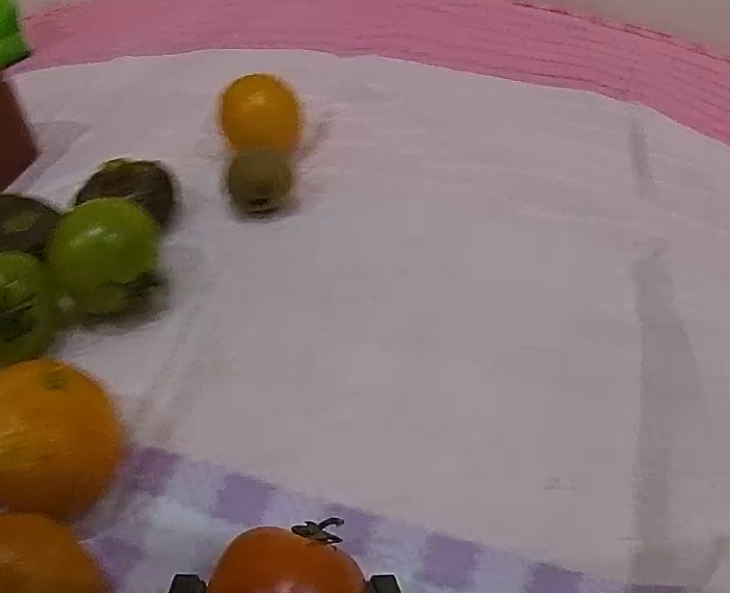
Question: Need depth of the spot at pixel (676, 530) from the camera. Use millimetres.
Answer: 129mm

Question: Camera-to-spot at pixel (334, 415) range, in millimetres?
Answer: 153mm

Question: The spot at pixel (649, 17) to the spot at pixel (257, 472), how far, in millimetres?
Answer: 414mm

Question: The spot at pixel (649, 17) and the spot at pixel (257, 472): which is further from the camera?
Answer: the spot at pixel (649, 17)

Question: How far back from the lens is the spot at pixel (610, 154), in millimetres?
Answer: 244mm

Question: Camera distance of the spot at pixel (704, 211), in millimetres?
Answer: 220mm

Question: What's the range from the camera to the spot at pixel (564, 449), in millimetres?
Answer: 146mm

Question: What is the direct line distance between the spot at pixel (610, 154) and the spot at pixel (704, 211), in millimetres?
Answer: 48mm

